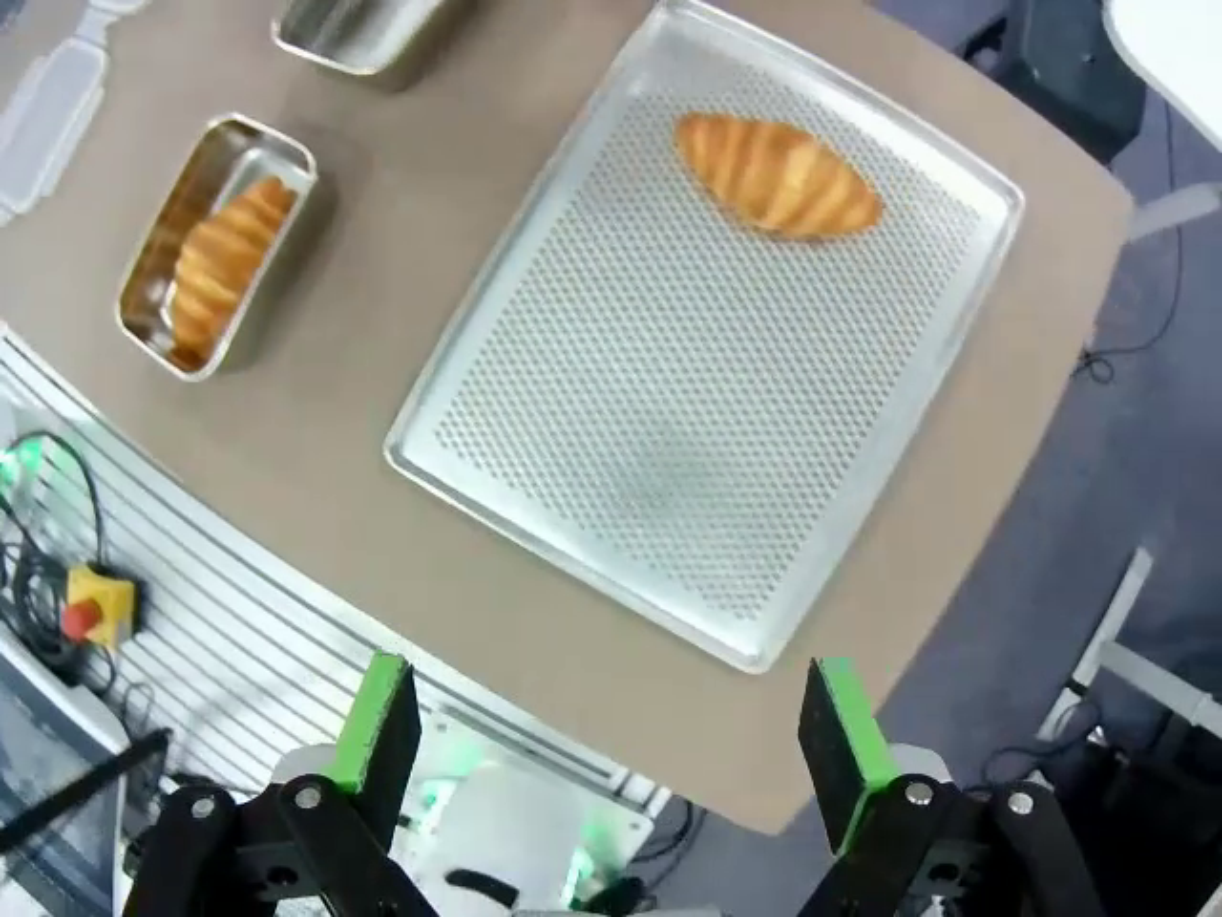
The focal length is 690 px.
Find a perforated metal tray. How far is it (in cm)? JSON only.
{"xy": [676, 400], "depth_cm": 45.9}
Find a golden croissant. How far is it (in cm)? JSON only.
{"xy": [766, 170], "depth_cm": 40.0}
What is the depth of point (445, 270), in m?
0.464
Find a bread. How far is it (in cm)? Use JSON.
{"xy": [226, 247], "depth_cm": 43.2}
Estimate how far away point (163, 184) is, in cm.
47.4
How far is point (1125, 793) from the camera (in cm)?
116.8
